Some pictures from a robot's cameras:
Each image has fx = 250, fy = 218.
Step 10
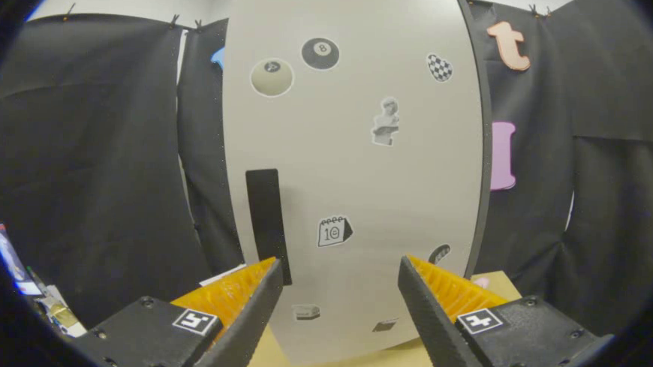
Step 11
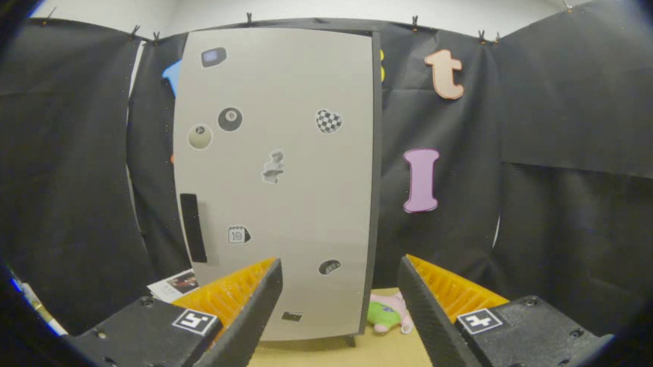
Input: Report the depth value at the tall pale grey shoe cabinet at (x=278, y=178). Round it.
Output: The depth is 15 in.
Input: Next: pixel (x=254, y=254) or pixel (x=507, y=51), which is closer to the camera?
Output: Pixel (x=254, y=254), by the look of it.
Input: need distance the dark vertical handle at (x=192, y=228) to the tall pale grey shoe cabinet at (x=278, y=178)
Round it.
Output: Looks like 7 in.
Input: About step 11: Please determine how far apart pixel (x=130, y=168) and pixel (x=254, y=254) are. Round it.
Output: ~40 in
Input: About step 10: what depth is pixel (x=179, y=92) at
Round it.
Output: It's about 38 in away.
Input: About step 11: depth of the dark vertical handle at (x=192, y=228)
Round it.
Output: Close to 15 in.
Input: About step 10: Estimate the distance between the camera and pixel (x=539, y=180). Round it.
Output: It's roughly 29 in from the lens.
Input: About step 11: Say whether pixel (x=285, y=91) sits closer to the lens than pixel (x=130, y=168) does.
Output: yes
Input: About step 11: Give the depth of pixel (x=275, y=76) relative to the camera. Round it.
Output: Roughly 14 in from the viewpoint.
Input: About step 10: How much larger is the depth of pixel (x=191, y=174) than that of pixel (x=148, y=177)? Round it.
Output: The gap is 7 in.
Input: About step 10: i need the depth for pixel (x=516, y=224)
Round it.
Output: It's 31 in away.
